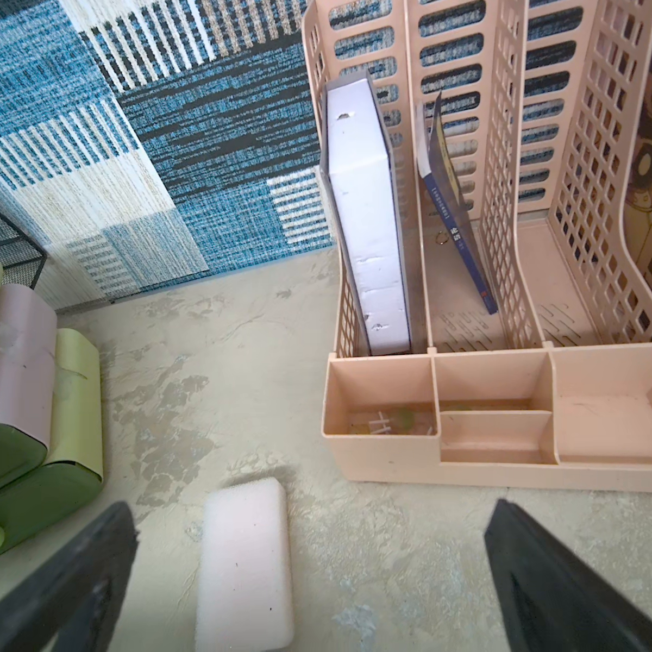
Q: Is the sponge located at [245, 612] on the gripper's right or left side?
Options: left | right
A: left
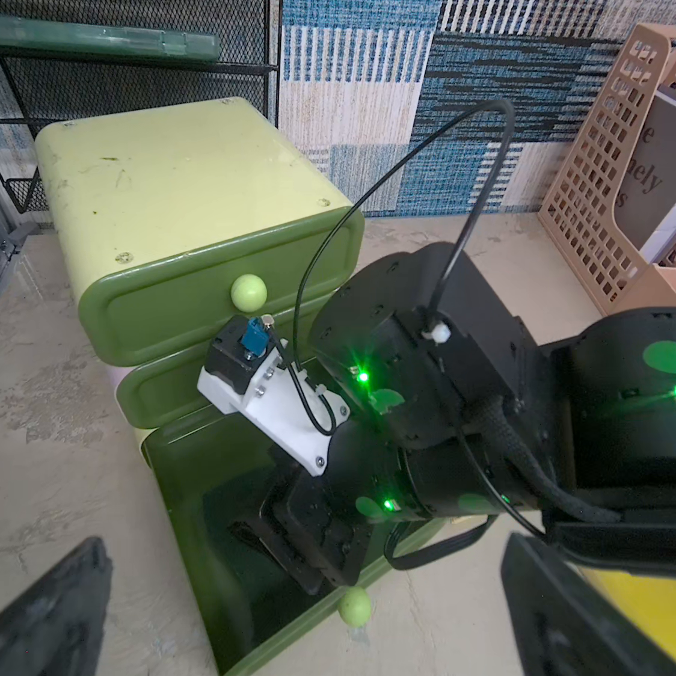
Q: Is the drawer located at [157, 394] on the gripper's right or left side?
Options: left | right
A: left
